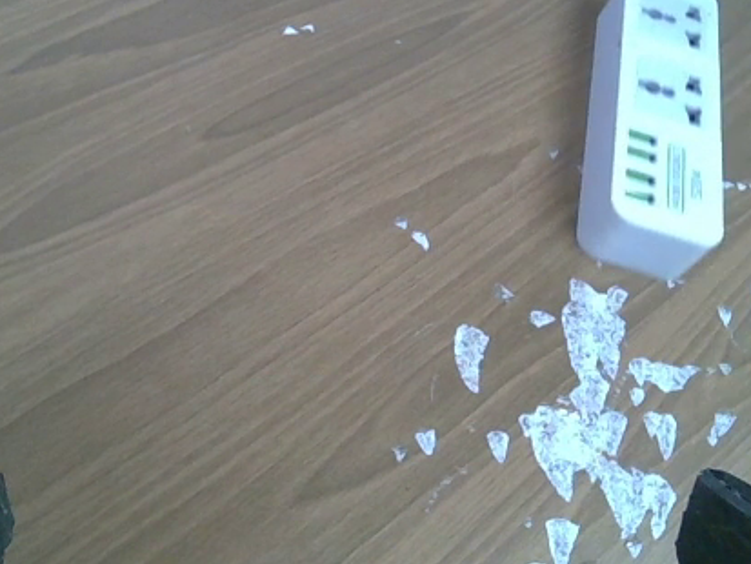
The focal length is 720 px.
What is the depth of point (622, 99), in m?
0.308
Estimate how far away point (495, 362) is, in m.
0.276
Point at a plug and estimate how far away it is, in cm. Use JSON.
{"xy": [651, 217], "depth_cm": 28.1}
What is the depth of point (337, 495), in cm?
24.4
